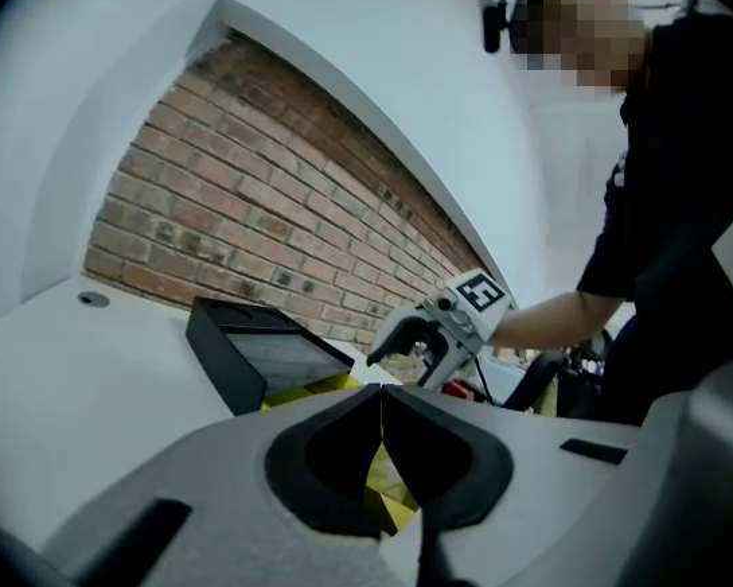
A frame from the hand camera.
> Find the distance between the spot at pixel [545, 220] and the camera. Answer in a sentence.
The z-distance from the camera to the spot at pixel [545, 220] is 216.3 cm.
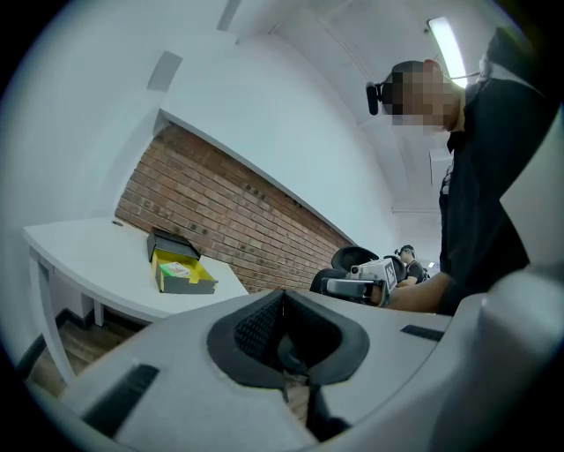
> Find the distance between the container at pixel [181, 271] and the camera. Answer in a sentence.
The z-distance from the camera to the container at pixel [181, 271] is 39.8 cm.
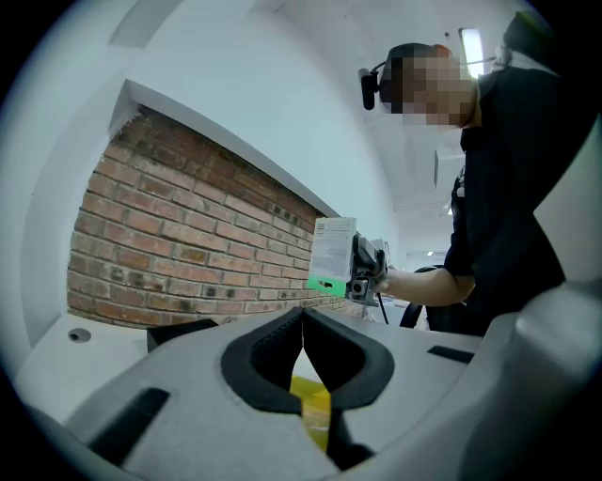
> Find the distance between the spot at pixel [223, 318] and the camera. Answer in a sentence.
The z-distance from the camera to the spot at pixel [223, 318] is 48.1 cm.
